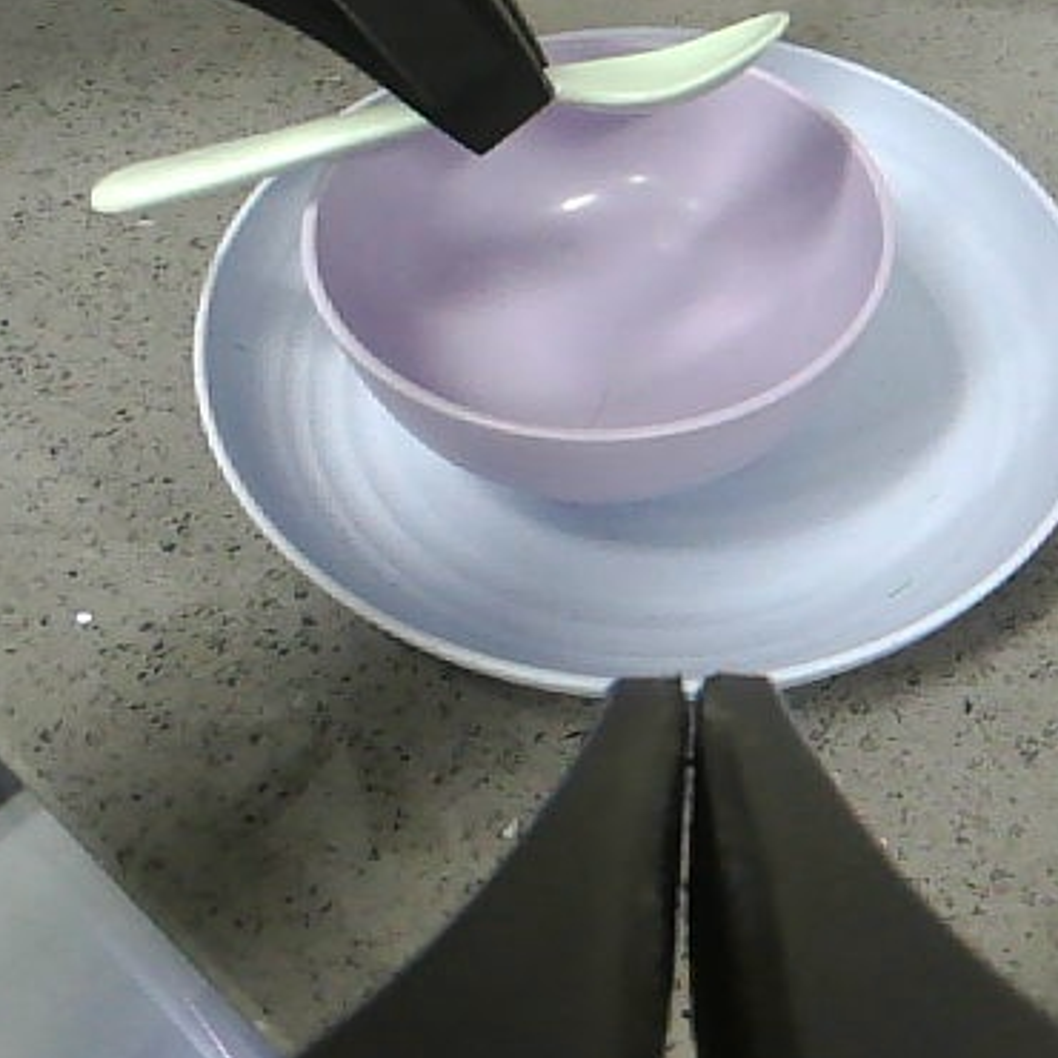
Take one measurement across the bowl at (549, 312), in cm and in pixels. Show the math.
True span ≈ 12.5 cm
Edge pixels: (347, 354), (893, 241)
Span in pixels = √((893 − 347)² + (354 − 241)²) = 558 px
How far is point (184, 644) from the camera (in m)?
0.322
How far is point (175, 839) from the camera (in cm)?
29.3
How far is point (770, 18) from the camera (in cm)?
36.3
